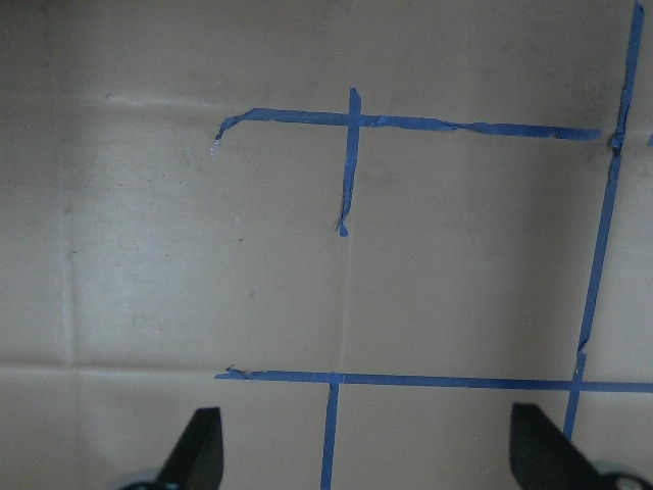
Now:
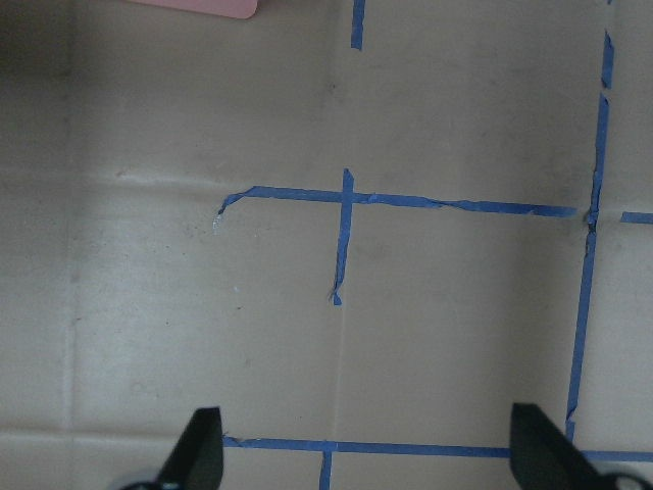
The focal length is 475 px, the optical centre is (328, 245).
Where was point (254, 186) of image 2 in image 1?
[254, 108]
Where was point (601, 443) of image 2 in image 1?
[612, 375]
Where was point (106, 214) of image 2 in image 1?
[96, 140]
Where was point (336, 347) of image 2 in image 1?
[342, 279]
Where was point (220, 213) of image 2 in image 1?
[218, 138]
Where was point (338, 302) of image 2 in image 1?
[344, 233]
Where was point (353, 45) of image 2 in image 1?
out of view
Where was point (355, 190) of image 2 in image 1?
[363, 112]
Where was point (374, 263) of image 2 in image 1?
[383, 192]
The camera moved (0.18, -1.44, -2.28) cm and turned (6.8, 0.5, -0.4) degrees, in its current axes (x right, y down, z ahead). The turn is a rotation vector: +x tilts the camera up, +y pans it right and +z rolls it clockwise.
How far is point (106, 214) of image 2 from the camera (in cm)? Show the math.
In image 1: (96, 140)
Lens distortion: small
Without the rotation = (96, 140) rotated by (-6.8, -0.5, 0.4) degrees = (96, 196)
Shift in y = 196 - 214 = -18 px
Pixels from centre = 196 - 245 = -49 px
Depth = (focal length * move down - pixels from centre * move ahead) / shift = (475 * (-1.44) - (-49) * (-2.28)) / (-18) = (-684 - 111.72) / (-18) = -795.72 / (-18) = 44.2 cm
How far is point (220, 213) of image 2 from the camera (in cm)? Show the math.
In image 1: (218, 138)
Lens distortion: small
Without the rotation = (218, 138) rotated by (-6.8, -0.5, 0.4) degrees = (216, 195)
Shift in y = 195 - 213 = -18 px
Pixels from centre = 195 - 245 = -50 px
Depth = (focal length * move down - pixels from centre * move ahead) / shift = (475 * (-1.44) - (-50) * (-2.28)) / (-18) = (-684 - 114) / (-18) = -798 / (-18) = 44.3 cm
